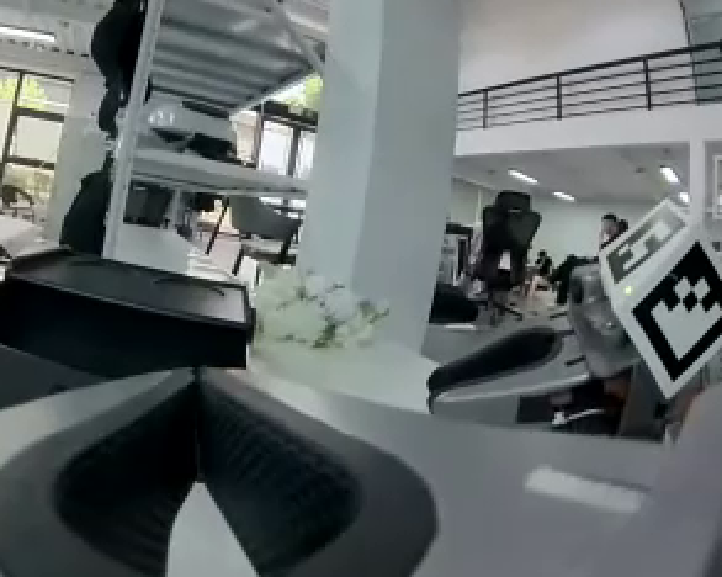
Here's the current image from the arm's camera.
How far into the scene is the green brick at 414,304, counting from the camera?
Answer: no green brick in this image
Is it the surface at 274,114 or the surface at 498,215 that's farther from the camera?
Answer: the surface at 274,114
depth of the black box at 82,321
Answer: 0.28 m
